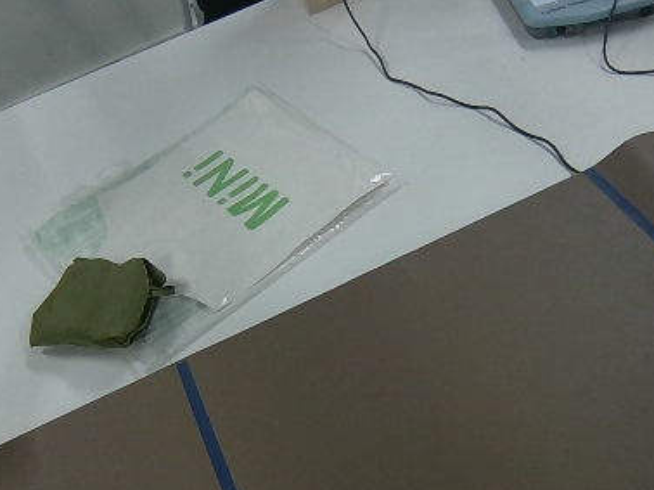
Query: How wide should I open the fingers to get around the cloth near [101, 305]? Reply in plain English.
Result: Side to side, the width of the cloth near [101, 305] is about 4.9 inches.
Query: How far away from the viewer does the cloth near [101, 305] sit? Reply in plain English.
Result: Relative to the camera, the cloth near [101, 305] sits at a depth of 32.6 inches.
